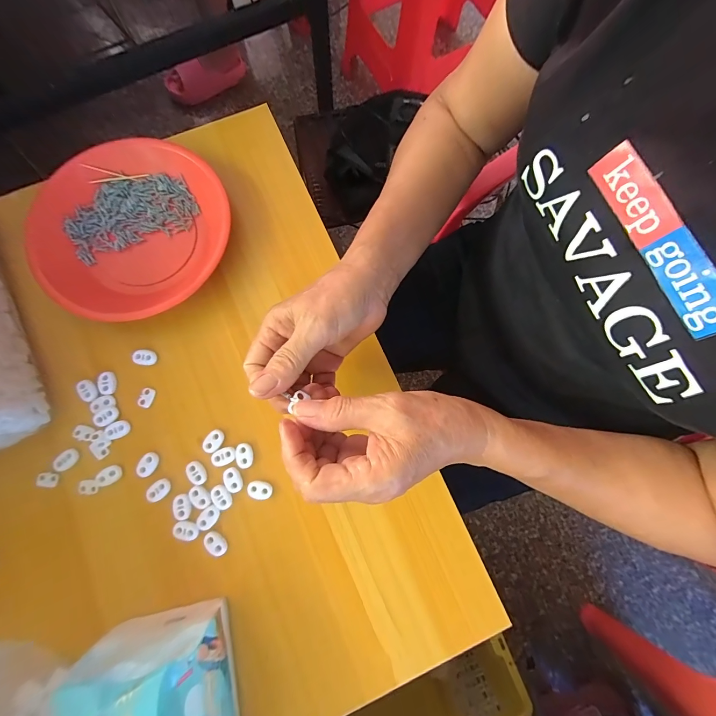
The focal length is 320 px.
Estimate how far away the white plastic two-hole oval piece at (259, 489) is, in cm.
30.0
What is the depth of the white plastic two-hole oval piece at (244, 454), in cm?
30.5
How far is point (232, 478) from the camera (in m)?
0.298
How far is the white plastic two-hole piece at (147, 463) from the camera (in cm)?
30.2
